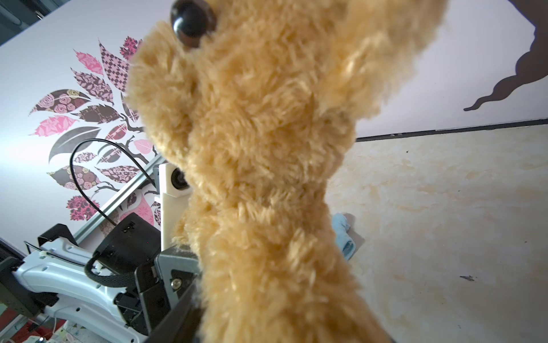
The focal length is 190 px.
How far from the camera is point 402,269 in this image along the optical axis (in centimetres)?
31.6

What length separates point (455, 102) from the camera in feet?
1.44

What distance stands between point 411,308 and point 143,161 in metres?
0.77

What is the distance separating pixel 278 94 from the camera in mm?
61

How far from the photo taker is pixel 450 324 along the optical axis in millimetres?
237

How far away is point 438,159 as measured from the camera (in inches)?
16.35

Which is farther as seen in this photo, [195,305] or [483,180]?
[483,180]

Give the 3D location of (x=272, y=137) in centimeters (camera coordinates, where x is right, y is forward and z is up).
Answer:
(0.2, 6.4, 0.8)

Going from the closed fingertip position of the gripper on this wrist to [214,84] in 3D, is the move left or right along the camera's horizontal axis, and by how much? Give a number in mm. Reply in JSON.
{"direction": "left", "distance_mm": 17}

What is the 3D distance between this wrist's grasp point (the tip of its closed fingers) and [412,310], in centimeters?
30.7

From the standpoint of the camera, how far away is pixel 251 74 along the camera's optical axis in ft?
0.21

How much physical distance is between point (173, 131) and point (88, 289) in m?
0.33

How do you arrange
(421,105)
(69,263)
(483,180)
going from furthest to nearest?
1. (421,105)
2. (483,180)
3. (69,263)

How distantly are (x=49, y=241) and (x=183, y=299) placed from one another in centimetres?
38.3

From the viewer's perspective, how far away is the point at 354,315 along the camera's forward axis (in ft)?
0.20

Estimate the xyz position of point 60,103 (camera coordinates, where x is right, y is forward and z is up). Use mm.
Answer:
(-618, 578, 166)

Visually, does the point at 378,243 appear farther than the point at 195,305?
Yes

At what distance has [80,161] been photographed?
0.61 m

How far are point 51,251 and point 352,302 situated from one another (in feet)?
1.38

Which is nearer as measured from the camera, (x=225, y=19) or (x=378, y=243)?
(x=225, y=19)

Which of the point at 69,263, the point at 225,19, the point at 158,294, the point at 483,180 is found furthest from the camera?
the point at 483,180

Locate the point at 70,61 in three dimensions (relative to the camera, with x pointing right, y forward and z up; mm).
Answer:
(-591, 581, 285)

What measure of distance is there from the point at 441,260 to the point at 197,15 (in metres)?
0.41

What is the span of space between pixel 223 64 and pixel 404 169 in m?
0.53

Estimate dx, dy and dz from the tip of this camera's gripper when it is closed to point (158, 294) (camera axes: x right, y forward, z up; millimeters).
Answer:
(-82, 54, -45)

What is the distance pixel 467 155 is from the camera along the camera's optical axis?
0.38m

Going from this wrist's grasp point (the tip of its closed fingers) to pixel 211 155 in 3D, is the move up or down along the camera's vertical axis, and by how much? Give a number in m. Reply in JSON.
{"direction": "up", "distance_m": 0.053}
